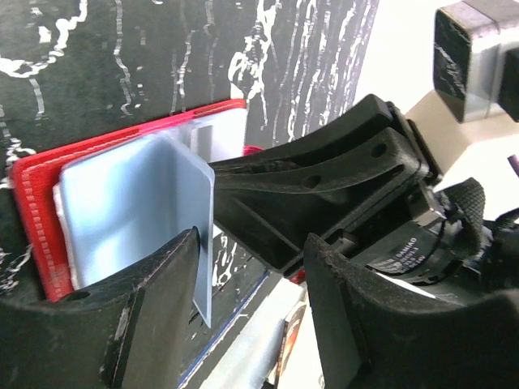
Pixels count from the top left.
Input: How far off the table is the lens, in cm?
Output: The camera is at 11.4 cm.
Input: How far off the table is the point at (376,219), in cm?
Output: Its height is 11.5 cm.
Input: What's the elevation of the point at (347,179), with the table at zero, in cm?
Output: Its height is 9.9 cm.
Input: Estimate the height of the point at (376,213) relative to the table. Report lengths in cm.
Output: Its height is 11.4 cm.
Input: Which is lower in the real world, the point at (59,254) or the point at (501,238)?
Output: The point at (59,254) is lower.
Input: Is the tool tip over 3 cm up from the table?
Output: yes
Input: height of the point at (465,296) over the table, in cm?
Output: Its height is 17.8 cm.
